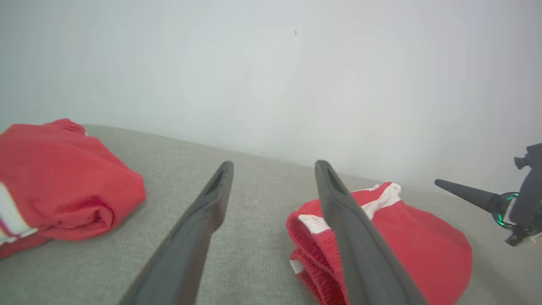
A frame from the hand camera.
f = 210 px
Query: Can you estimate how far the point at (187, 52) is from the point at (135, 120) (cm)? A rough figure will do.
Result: 21 centimetres
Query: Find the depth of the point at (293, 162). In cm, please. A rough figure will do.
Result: 61 centimetres
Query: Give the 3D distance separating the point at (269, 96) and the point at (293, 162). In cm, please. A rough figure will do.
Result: 20 centimetres
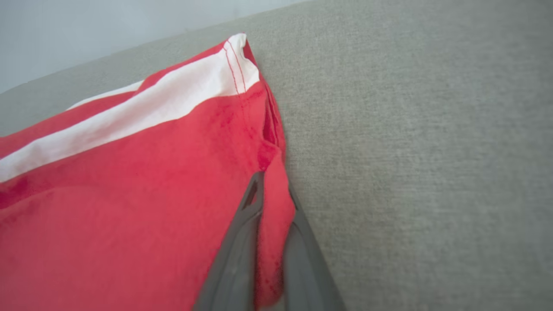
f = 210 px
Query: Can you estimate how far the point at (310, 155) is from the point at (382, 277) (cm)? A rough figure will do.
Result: 6 centimetres
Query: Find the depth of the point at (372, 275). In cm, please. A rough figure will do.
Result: 8 centimetres
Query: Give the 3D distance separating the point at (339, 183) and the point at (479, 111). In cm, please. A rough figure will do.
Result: 8 centimetres
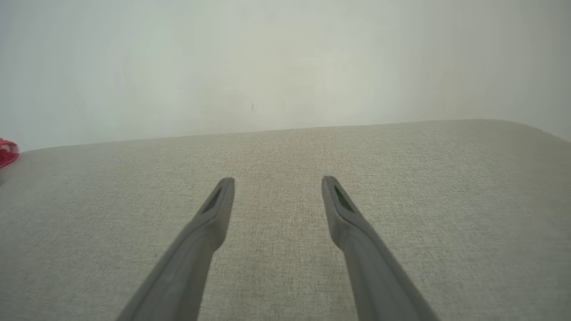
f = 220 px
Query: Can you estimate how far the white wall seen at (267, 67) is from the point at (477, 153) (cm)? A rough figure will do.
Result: 40 centimetres
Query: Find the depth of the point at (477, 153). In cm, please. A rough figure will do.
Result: 25 centimetres
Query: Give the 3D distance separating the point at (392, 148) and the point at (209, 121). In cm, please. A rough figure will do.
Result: 43 centimetres
